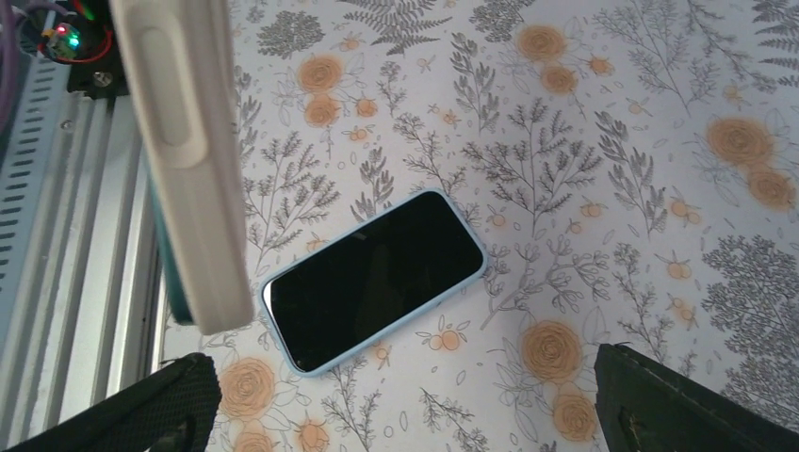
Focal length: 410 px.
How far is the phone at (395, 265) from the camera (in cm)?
27.9
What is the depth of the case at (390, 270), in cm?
27.8
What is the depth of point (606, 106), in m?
0.323
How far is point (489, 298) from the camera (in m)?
0.277
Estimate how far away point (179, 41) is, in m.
0.069
